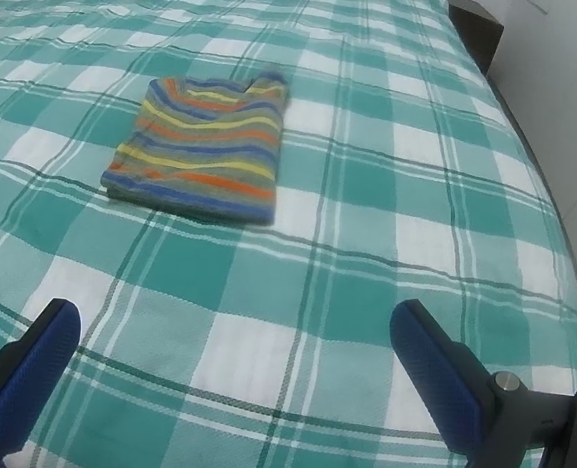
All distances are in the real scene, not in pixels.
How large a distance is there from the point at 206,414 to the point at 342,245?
21.4 cm

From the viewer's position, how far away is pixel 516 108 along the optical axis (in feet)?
5.00

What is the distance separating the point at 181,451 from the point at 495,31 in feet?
6.05

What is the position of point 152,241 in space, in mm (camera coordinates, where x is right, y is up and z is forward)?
(-134, -9, 346)

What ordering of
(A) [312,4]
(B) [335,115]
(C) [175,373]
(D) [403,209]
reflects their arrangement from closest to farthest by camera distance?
(C) [175,373]
(D) [403,209]
(B) [335,115]
(A) [312,4]

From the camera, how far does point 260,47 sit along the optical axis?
611mm

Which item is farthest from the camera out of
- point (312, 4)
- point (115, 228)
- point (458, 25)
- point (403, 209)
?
point (458, 25)

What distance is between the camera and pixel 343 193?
0.43m

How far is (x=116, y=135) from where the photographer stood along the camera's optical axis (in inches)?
17.00

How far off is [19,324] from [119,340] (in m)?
0.10

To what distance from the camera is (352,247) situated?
15.04 inches

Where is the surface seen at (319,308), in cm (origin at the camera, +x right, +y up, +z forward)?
(3.0, -6.9, 33.5)

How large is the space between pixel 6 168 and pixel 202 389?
0.37m

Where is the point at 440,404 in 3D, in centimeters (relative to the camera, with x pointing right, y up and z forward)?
(4.1, -4.5, 8.3)

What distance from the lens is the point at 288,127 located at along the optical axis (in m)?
0.48

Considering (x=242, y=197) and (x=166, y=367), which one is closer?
(x=166, y=367)

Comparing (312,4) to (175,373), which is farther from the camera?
(312,4)

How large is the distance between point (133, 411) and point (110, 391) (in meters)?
0.03

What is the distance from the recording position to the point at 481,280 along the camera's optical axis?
1.232ft

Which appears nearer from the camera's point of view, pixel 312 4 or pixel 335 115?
pixel 335 115

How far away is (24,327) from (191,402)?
167 millimetres

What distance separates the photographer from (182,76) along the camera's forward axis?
19.76 inches

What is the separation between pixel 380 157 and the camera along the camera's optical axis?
1.550 feet
